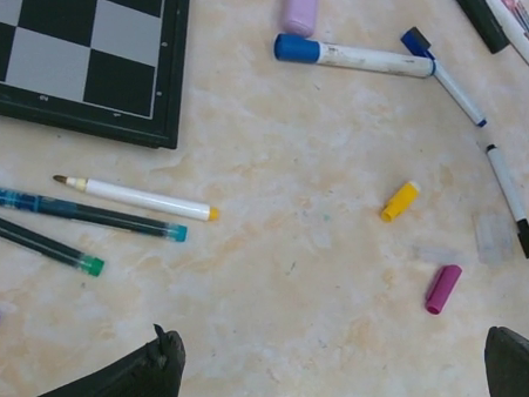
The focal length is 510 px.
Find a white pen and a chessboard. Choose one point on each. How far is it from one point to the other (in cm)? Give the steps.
White pen: pixel (151, 201), depth ≈ 28.6 cm
Chessboard: pixel (65, 60), depth ≈ 27.2 cm
Offset in the image plane ≈ 8.6 cm
Depth offset = 28.6 − 27.2 = 1.4 cm
Total distance = √(offset in the image plane² + depth offset²) = √(8.6² + 1.4²) = 8.7 cm
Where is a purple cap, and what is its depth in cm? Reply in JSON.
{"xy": [448, 274], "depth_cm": 37.2}
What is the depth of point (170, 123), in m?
0.290
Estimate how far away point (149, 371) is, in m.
0.120
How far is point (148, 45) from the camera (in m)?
0.298
